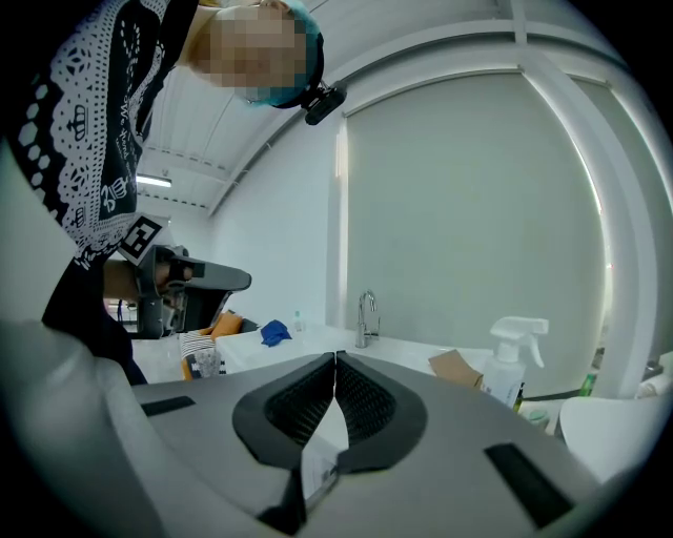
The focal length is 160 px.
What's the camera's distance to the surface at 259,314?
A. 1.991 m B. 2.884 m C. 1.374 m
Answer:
C
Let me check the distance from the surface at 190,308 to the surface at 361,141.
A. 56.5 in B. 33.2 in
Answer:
A
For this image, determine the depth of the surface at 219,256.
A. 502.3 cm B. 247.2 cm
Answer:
B
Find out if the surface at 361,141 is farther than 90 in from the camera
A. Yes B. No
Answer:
B
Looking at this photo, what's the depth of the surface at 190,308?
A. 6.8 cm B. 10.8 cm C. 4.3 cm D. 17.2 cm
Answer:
D
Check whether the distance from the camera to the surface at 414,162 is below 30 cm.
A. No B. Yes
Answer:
A
